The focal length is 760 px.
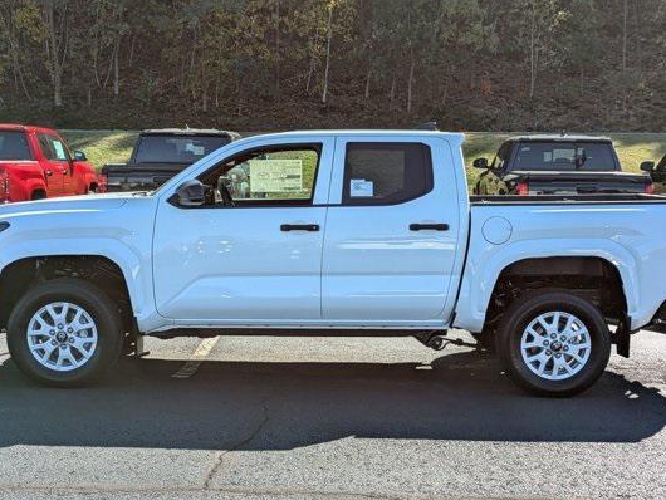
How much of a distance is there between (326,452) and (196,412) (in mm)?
1153

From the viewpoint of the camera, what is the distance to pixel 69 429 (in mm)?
4956

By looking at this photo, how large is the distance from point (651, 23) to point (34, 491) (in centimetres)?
4346

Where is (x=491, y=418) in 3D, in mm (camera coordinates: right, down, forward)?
(1104, 1174, 5257)

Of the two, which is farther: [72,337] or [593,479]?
[72,337]

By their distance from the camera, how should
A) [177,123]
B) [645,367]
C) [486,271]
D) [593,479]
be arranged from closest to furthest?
[593,479] → [486,271] → [645,367] → [177,123]

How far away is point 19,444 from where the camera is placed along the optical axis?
4.68 m

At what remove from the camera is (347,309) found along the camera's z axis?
18.6ft

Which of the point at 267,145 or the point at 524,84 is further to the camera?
the point at 524,84

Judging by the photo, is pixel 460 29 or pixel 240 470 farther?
pixel 460 29

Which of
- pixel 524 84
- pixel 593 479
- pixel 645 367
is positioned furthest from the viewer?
pixel 524 84

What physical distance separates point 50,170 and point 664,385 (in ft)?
33.1

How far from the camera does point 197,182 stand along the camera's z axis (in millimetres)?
5651

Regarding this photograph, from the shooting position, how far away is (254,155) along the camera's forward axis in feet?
19.6

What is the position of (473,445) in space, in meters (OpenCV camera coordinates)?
(0.88, 1.23, 4.75)

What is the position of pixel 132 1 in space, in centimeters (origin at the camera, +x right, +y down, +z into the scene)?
(-809, -1001, 3068)

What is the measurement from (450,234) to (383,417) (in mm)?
1425

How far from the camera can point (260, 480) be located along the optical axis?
4175 millimetres

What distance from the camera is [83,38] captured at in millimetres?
32626

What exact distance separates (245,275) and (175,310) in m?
0.60

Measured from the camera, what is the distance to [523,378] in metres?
5.65

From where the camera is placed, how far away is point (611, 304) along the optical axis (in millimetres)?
5981

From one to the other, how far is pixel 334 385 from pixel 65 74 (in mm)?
32659
